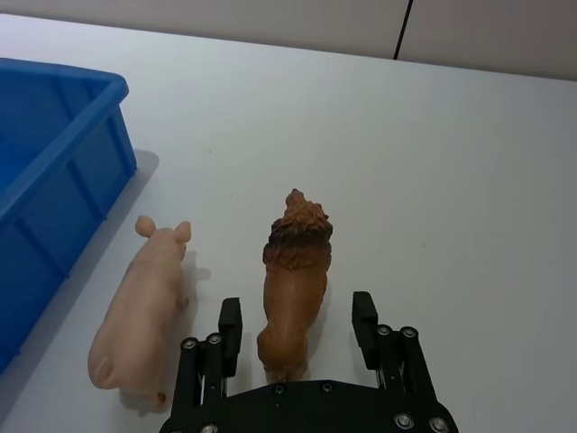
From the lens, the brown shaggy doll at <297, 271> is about 16 centimeters away.
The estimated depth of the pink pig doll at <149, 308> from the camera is 16 centimeters.
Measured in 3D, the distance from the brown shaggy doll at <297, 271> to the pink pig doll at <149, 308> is 7 centimeters.
